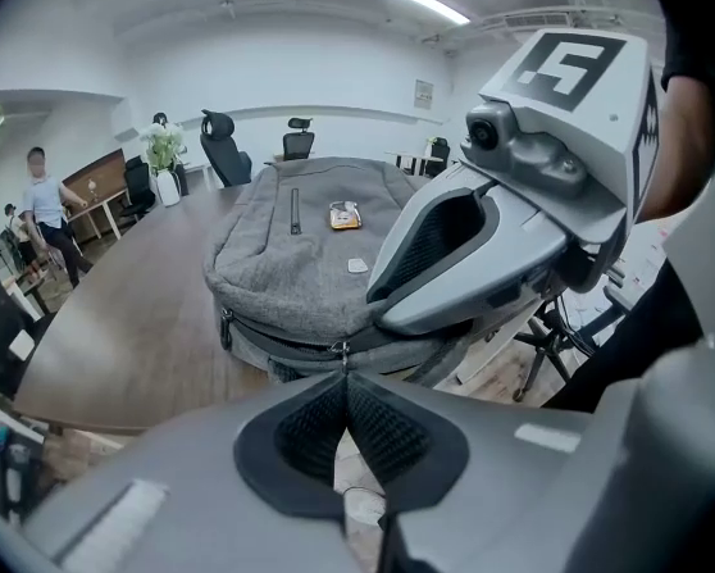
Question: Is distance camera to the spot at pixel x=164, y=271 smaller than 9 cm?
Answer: No

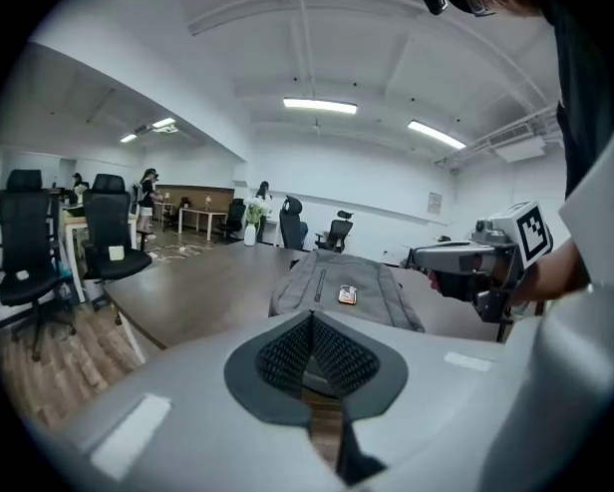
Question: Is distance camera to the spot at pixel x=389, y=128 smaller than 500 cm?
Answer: Yes

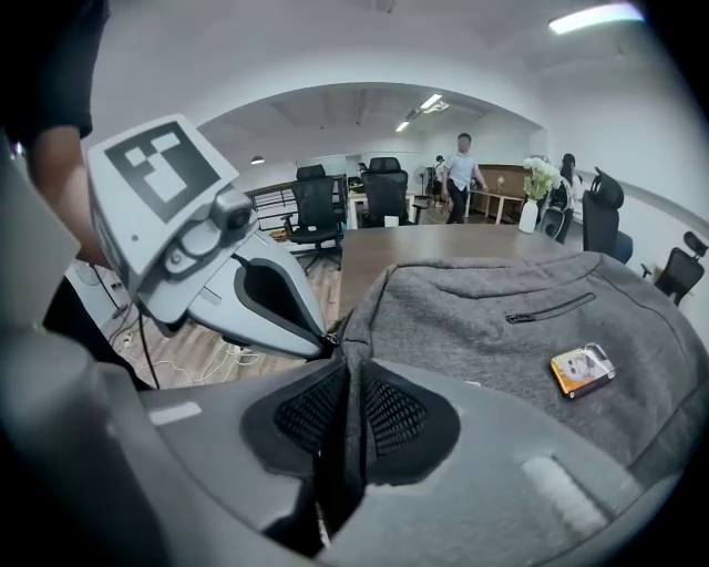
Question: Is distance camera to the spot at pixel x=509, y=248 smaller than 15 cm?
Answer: No

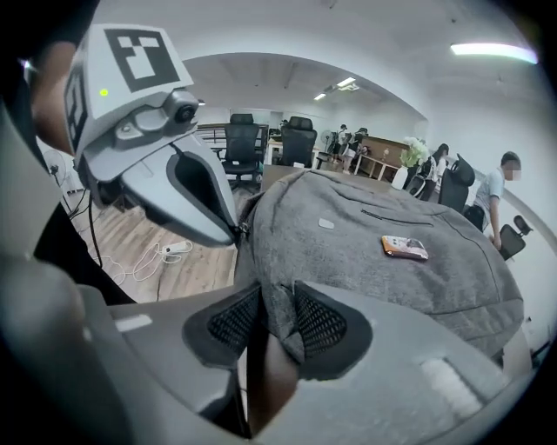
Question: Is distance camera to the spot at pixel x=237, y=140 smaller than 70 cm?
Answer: No

